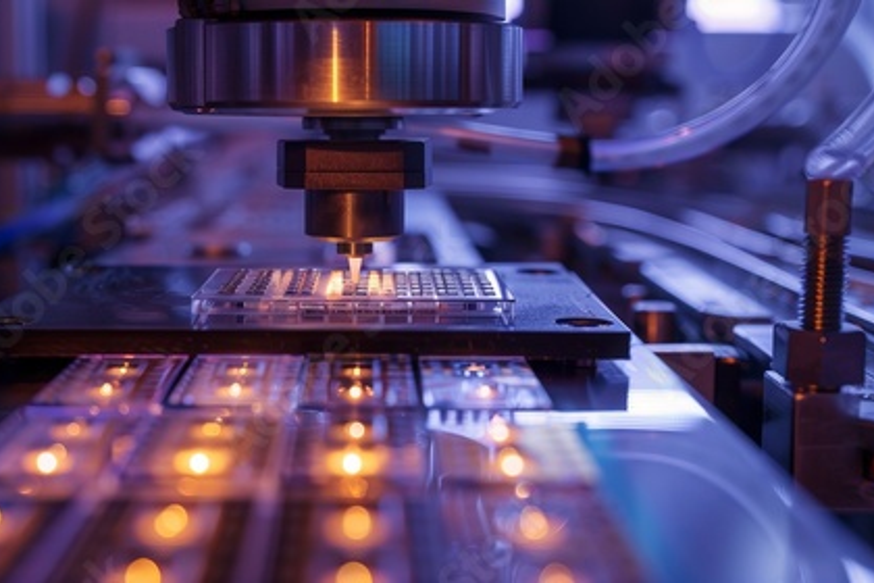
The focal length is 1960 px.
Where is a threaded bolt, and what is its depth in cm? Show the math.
Location: (825, 255)
Opposite edges: (820, 330), (831, 182)
Size in the image = √((831 − 820)² + (330 − 182)²) = 148 px
Physical size ≈ 5.4 cm
Depth = focal length × physical size / size in the image = 1960 × 5.4 / 148 = 71.5 cm
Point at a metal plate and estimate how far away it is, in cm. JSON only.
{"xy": [173, 321], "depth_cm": 75.7}
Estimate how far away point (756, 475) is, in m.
0.607
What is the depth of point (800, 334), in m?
0.712
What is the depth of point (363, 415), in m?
0.659
